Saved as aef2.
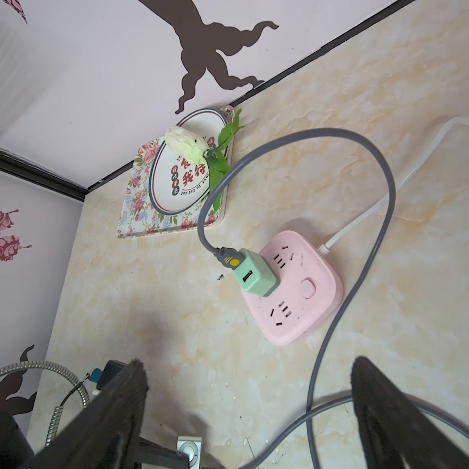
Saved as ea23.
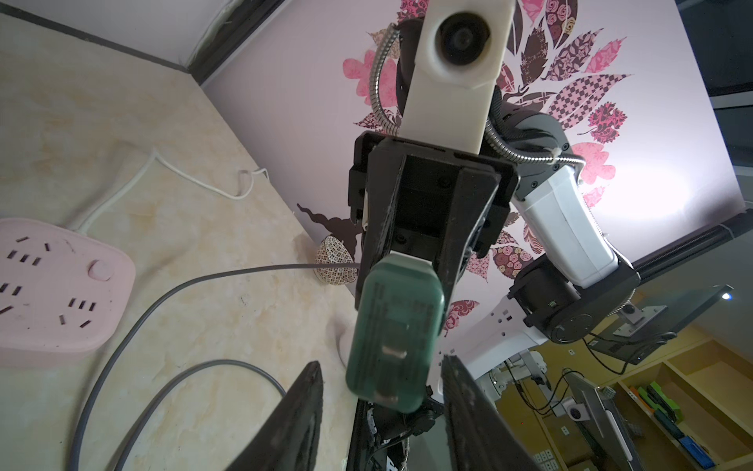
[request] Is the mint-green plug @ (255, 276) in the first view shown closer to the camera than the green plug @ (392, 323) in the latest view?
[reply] no
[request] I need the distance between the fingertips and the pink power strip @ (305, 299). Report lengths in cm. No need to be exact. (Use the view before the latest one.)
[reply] ~18 centimeters
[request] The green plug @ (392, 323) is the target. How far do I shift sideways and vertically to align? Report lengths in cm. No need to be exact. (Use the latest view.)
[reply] 0 centimeters right; 2 centimeters up
